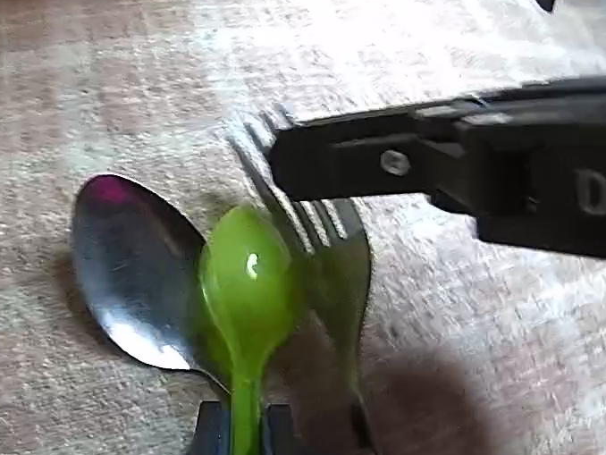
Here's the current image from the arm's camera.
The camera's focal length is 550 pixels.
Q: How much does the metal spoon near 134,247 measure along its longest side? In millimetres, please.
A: 46 mm
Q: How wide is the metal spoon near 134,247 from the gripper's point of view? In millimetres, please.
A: 28 mm
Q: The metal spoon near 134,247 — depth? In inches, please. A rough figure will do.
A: 5 in
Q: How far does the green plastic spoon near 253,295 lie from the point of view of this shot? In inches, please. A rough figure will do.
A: 5 in
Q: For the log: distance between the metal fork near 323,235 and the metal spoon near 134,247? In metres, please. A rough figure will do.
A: 0.05 m
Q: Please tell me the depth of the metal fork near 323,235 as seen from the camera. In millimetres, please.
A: 150 mm
